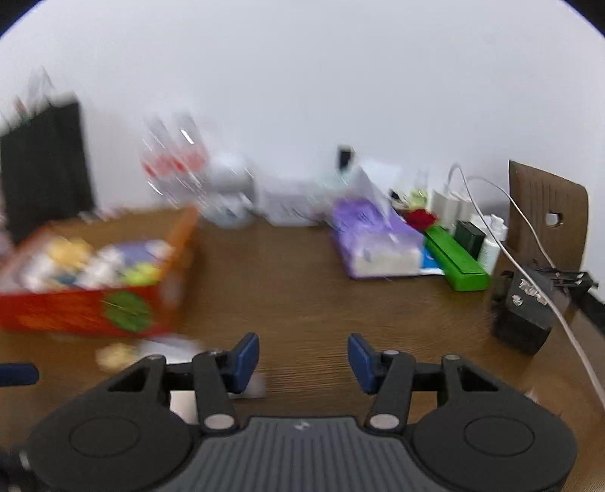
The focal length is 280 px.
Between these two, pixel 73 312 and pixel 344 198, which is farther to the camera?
pixel 344 198

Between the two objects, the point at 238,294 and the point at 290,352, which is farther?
the point at 238,294

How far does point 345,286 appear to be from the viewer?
1.148 feet

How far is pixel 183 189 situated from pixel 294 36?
0.369 meters

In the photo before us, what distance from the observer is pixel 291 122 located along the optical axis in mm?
491

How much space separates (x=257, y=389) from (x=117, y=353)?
14.6 cm

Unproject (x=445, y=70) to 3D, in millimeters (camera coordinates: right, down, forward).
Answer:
(302, -434, 431)

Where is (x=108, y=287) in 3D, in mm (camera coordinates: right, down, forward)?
(-183, 14, 216)

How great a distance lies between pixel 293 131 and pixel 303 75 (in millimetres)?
118

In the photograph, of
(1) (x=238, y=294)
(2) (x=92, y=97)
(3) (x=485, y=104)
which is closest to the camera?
(1) (x=238, y=294)

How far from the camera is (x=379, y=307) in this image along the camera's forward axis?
1.029 feet

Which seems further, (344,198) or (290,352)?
(344,198)

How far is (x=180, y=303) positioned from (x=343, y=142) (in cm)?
42.7

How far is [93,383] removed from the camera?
0.200 metres

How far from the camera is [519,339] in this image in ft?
0.777

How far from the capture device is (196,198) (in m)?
0.508

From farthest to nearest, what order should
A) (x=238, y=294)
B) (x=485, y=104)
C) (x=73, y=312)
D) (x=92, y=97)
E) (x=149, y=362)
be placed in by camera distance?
(x=485, y=104)
(x=92, y=97)
(x=238, y=294)
(x=73, y=312)
(x=149, y=362)

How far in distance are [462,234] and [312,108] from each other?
1.173 feet

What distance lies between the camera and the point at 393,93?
465 mm

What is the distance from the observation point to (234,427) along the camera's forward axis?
0.053 metres

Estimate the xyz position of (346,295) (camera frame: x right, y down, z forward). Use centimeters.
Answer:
(5.0, 2.8, 33.3)

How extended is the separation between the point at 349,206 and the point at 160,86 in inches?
17.34

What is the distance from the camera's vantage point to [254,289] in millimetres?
342
